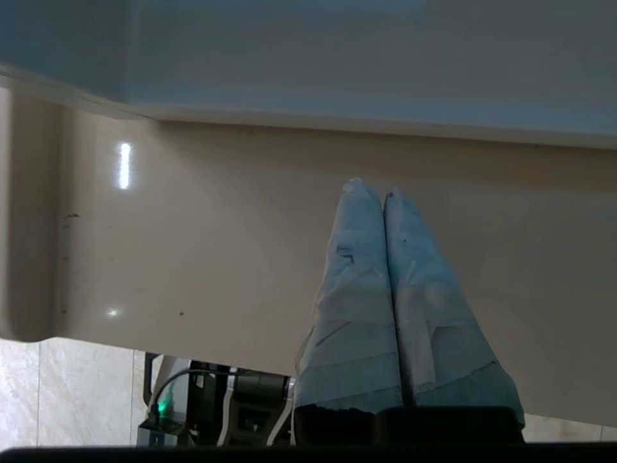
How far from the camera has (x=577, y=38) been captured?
0.16 metres

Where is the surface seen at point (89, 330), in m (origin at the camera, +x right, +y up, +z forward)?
(-0.119, -0.055, 0.240)

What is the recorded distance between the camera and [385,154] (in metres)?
0.18

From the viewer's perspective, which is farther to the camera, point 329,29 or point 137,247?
point 137,247

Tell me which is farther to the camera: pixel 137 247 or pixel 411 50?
pixel 137 247

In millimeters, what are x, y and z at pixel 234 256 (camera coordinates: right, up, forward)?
(-36, -12, 211)

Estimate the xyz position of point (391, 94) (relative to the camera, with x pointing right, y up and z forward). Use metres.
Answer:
(0.037, 0.060, 0.182)

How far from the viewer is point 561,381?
6.70 inches

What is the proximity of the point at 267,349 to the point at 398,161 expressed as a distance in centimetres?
11.1

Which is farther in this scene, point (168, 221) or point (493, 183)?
point (168, 221)

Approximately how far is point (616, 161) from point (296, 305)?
15.1 centimetres

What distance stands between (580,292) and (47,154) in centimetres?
26.5

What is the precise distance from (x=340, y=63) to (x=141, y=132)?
0.354ft

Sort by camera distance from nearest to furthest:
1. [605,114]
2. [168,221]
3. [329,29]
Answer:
[605,114], [329,29], [168,221]

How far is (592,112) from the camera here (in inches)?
6.34

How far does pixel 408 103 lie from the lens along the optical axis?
7.08 inches

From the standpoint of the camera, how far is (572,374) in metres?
0.17

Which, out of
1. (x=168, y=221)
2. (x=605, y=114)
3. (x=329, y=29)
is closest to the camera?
(x=605, y=114)

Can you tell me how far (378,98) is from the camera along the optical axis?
18.3cm

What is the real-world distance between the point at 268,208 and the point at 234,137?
3.8 centimetres

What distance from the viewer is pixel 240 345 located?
8.38 inches

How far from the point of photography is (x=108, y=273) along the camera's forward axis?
0.23 m

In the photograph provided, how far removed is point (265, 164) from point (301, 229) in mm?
36
